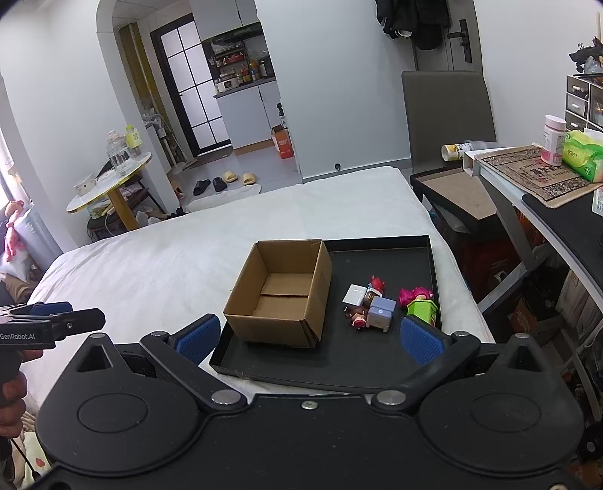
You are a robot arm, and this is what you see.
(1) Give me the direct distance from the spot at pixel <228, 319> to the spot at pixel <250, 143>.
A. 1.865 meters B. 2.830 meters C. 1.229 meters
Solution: B
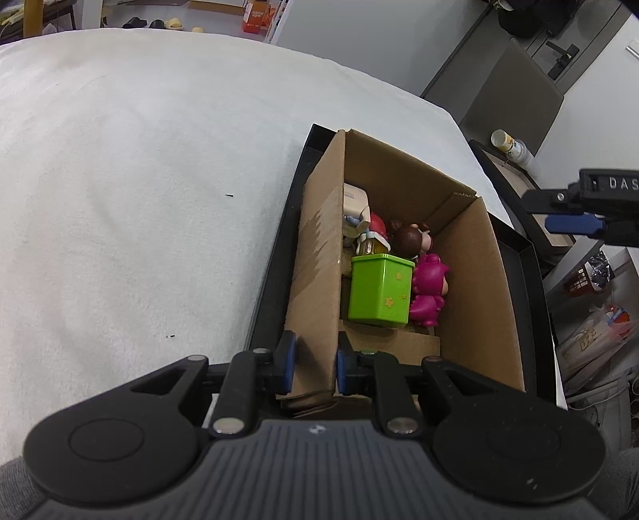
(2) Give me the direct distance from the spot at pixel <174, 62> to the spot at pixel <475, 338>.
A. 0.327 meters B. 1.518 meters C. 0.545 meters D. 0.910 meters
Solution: C
